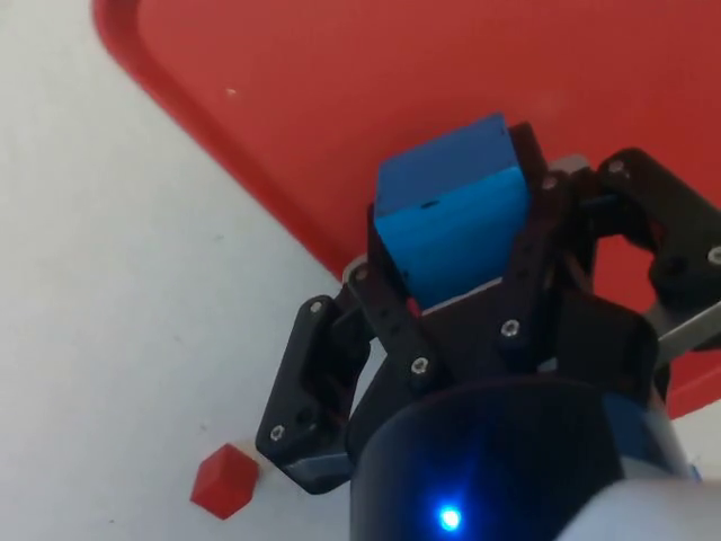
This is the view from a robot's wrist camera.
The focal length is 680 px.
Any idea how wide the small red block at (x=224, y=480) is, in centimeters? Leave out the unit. 4.0
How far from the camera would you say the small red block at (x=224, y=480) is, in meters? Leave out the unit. 0.424
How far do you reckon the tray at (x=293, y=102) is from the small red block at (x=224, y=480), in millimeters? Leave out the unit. 235
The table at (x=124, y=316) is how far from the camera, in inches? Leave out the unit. 15.7
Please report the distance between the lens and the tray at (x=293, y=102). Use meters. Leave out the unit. 0.329
